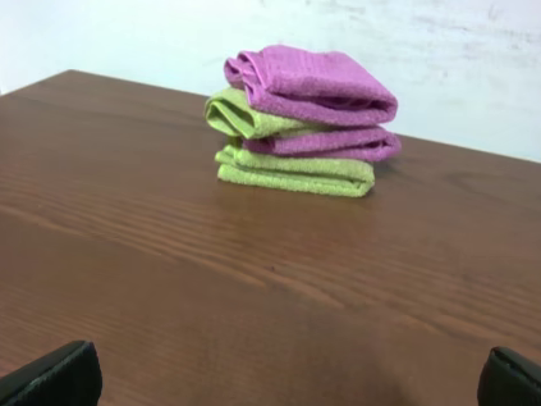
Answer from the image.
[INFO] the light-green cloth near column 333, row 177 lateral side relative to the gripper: right
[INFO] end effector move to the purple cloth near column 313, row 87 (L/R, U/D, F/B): 23 mm to the right / 14 mm up / 313 mm forward
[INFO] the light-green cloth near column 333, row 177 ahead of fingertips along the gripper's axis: 331 mm
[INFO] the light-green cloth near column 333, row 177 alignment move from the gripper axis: 46 mm to the right / 78 mm down
